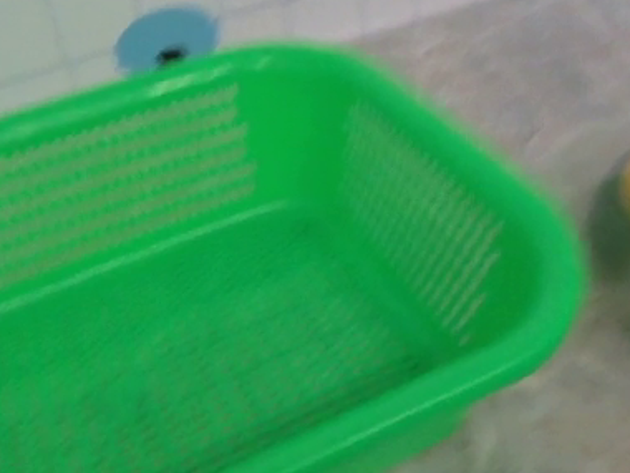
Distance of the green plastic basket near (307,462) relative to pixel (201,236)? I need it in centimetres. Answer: approximately 24.1 cm
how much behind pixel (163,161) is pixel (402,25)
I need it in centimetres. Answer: approximately 25.9 cm
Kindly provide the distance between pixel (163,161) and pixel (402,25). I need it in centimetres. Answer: approximately 34.9 cm
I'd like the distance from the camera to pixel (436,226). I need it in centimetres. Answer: approximately 31.1 cm
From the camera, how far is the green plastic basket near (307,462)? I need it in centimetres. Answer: approximately 18.7 cm
